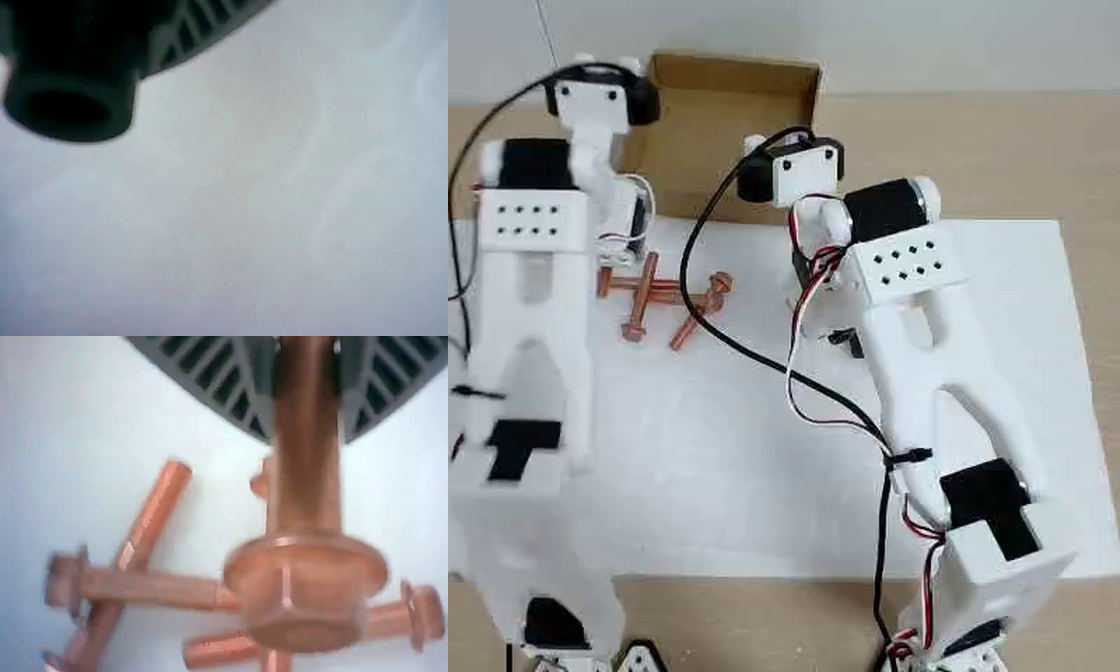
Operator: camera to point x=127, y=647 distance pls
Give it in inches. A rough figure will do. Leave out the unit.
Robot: 10
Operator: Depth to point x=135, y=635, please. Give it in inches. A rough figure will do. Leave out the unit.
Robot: 10
